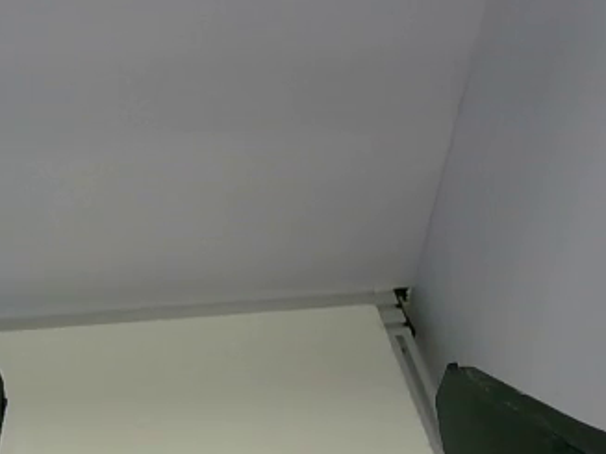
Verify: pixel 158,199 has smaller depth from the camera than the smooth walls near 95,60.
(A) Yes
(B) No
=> (B) No
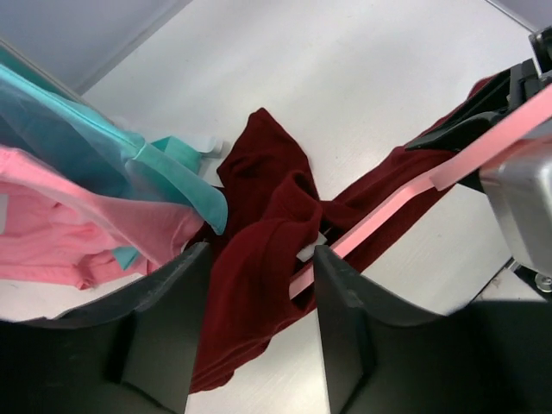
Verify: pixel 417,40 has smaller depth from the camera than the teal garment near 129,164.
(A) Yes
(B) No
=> (B) No
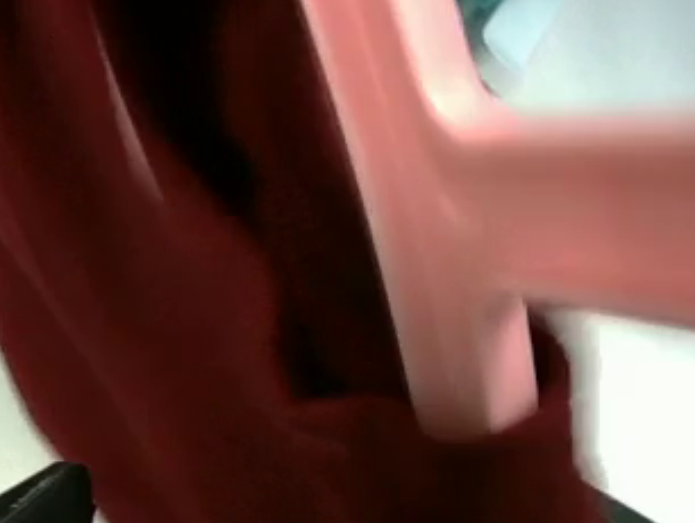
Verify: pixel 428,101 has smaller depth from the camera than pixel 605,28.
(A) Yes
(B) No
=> (A) Yes
